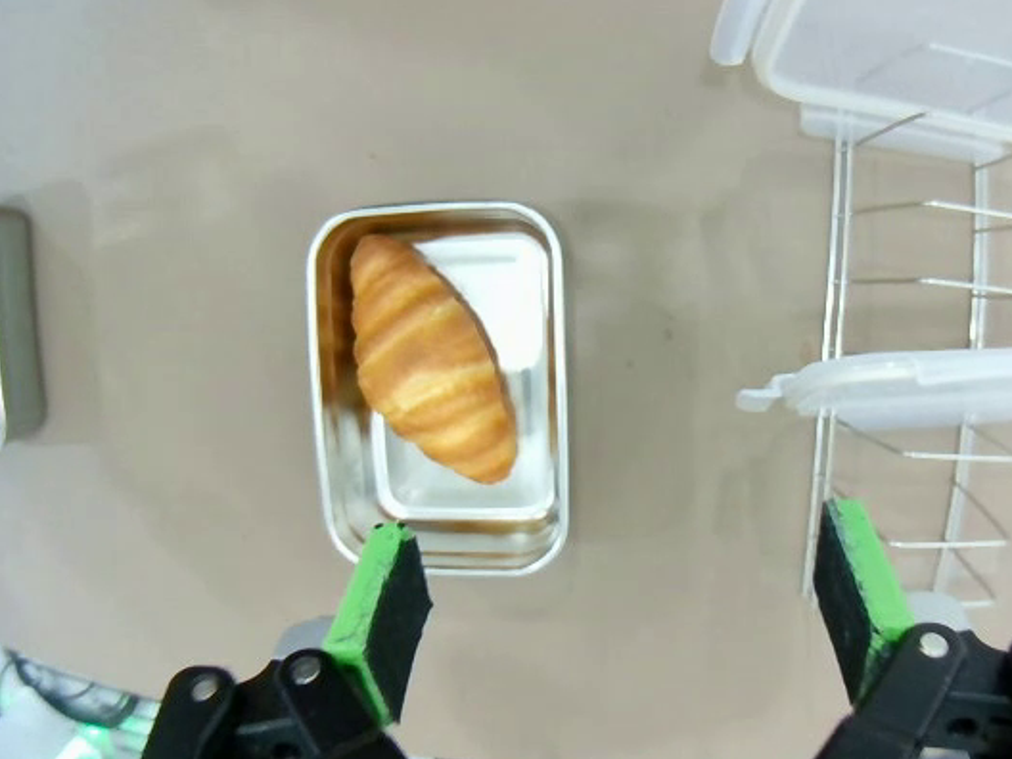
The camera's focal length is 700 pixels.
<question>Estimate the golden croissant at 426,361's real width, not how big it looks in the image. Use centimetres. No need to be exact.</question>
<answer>Around 7 cm</answer>
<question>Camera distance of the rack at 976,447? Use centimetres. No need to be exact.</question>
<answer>Around 38 cm</answer>
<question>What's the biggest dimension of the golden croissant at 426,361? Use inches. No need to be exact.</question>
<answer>Around 5 in</answer>
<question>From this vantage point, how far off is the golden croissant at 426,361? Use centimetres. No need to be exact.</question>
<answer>Around 34 cm</answer>
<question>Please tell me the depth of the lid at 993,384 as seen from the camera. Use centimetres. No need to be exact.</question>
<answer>Around 23 cm</answer>
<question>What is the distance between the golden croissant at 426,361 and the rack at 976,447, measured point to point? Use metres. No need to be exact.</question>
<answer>Around 0.32 m</answer>
